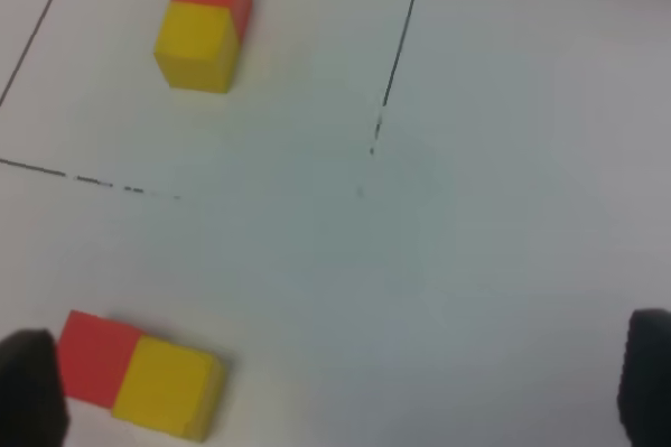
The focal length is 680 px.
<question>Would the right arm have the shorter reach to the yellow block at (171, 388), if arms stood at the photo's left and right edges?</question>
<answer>No.</answer>
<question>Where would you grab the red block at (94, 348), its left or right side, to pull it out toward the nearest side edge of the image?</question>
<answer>Left.</answer>
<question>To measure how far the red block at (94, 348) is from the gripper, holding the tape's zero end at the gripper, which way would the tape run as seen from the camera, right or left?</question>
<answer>Left.</answer>
